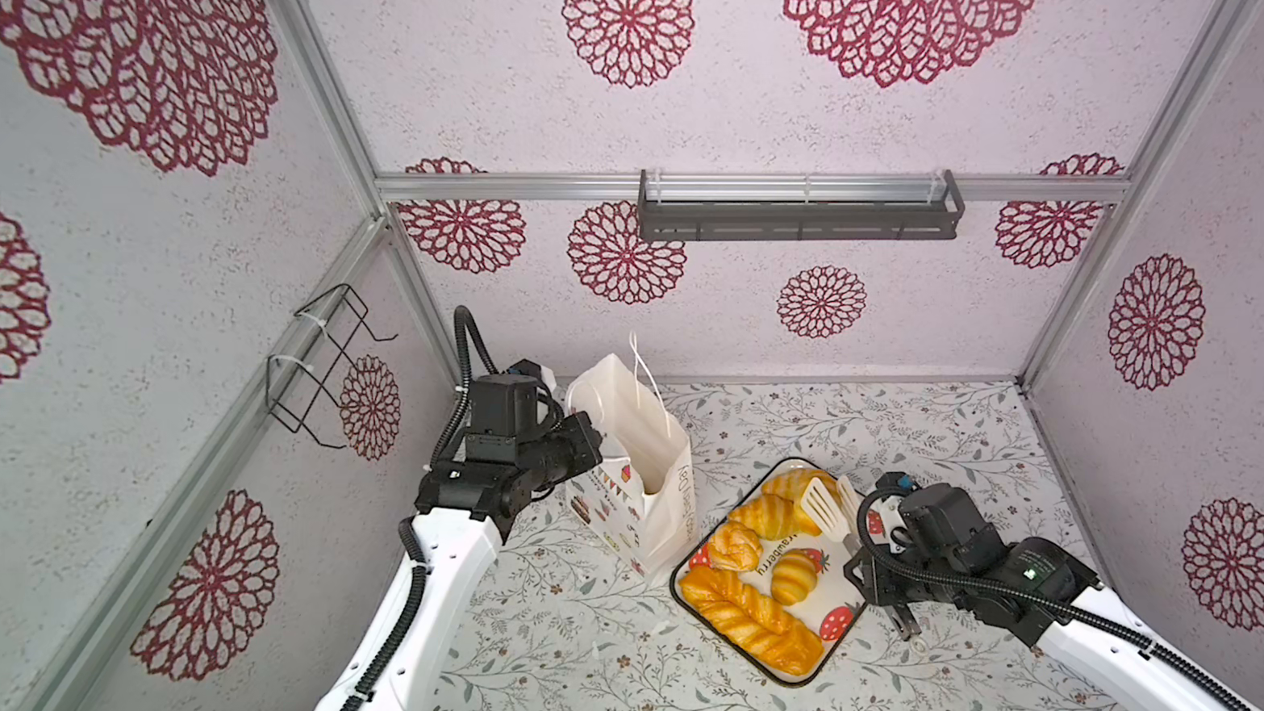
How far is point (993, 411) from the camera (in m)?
1.197
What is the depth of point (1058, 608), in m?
0.486
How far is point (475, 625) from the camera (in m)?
0.912
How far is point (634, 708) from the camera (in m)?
0.838
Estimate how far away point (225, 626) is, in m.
0.691
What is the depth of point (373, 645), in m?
0.434
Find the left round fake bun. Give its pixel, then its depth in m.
(736, 546), 0.951 m
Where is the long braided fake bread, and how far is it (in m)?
(754, 622), 0.880 m
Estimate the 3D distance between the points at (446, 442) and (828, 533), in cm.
47.1
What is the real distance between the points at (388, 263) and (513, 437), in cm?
65.3
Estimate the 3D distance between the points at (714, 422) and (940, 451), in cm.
43.4
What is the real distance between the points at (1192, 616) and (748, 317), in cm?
85.7
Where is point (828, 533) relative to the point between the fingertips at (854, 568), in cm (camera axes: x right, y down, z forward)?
-3.0, -4.2, 2.1
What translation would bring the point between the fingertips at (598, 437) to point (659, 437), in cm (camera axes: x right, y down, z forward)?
6.9, 0.0, 10.9
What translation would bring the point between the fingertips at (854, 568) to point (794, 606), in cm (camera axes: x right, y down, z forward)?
-5.8, 9.2, 15.5
